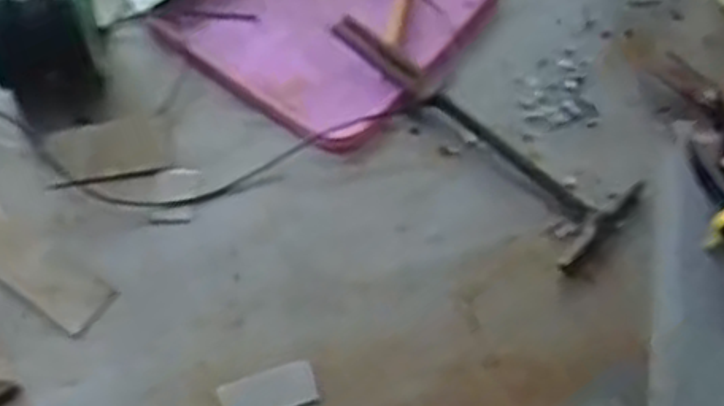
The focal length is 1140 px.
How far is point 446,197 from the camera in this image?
712mm

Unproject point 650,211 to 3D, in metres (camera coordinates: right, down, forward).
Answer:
(0.179, 0.005, 0.701)

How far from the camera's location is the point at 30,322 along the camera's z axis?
0.673 metres

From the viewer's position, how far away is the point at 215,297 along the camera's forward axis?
0.683 meters

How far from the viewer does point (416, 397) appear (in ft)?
2.166

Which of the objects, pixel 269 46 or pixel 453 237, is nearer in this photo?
pixel 453 237

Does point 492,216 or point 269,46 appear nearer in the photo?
point 492,216

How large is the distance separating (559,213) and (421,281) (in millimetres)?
98

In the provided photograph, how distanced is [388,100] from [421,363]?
0.177m

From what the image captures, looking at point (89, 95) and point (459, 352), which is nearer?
point (459, 352)

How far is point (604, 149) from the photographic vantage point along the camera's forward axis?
729 millimetres

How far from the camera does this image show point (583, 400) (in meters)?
0.657

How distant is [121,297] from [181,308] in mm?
37

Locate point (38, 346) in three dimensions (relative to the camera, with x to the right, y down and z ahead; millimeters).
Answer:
(-187, 84, 665)

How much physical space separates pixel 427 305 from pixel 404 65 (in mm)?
160

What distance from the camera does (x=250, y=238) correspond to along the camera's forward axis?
70.1cm

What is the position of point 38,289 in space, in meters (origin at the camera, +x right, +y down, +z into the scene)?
(-0.193, 0.052, 0.686)

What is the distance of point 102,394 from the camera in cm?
65.1

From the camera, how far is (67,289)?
0.685m

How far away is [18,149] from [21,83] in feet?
0.144

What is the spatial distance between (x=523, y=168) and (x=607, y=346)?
0.418 feet
